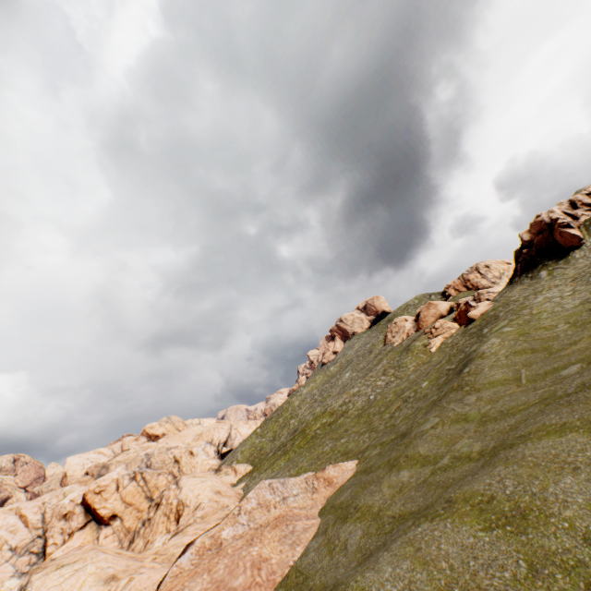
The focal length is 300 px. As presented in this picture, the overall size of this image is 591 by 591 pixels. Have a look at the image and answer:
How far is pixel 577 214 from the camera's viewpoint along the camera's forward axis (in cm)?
2978

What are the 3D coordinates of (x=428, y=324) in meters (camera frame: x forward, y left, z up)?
(66.69, -29.91, -6.56)

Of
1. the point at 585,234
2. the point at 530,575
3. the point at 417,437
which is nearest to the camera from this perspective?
the point at 530,575

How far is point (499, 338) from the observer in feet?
66.0

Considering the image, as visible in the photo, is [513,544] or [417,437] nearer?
[513,544]

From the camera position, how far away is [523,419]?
9.68 metres

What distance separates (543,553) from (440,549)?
5.52 feet

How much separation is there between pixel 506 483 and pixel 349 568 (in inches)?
181

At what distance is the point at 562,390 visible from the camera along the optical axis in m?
9.86

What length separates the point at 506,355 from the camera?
17031mm

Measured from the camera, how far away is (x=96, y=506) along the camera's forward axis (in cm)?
6072

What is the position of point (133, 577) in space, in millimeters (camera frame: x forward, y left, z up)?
(15062, 8261, -14380)

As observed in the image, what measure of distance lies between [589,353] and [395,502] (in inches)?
382

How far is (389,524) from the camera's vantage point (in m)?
8.88

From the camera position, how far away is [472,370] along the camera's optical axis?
18.1m

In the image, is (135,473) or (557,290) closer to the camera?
(557,290)

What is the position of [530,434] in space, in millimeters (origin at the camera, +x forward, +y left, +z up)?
(7684, -6111, -3614)

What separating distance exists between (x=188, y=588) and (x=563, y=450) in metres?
12.3

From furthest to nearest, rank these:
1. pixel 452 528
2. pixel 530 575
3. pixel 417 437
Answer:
pixel 417 437 → pixel 452 528 → pixel 530 575

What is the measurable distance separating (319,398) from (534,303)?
61606 millimetres

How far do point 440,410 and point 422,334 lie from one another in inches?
1892

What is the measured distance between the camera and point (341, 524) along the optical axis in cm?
1096

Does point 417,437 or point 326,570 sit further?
point 417,437
